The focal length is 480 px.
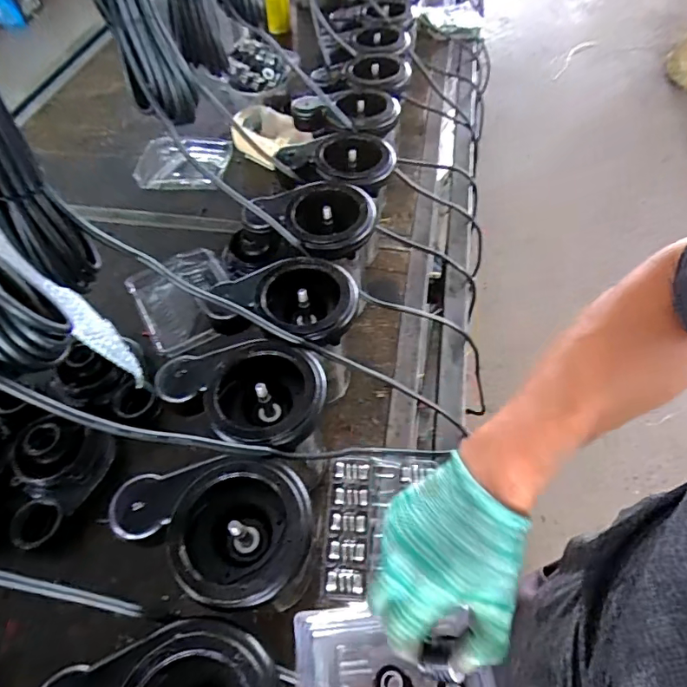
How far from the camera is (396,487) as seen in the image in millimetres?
578

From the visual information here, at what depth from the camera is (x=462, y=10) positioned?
126.3 centimetres

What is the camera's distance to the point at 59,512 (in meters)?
0.555

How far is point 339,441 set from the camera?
2.064 ft

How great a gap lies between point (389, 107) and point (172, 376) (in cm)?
53.4

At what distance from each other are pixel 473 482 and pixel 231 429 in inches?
8.51

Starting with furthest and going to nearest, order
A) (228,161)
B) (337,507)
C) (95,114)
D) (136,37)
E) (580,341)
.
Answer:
(95,114) → (228,161) → (337,507) → (136,37) → (580,341)

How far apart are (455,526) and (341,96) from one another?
677 millimetres

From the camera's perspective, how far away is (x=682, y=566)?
254 mm

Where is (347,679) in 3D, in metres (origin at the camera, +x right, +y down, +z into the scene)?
(0.003, 0.267, 0.384)

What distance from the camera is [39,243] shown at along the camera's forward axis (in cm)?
36.7

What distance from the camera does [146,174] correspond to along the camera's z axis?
0.901 m

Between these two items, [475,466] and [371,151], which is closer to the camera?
[475,466]

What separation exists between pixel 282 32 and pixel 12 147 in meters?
1.225

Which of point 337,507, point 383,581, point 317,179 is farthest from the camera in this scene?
point 317,179

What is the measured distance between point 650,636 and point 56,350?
391mm

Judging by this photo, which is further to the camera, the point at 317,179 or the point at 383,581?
the point at 317,179

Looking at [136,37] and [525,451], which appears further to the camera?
[136,37]

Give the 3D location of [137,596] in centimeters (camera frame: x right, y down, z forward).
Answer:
(-22.9, 28.1, 53.8)

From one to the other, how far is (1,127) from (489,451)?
40.3 cm

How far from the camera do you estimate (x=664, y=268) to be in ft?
1.249

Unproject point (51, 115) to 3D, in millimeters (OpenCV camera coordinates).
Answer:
(-605, -472, 1004)

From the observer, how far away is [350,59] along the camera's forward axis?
0.842 meters
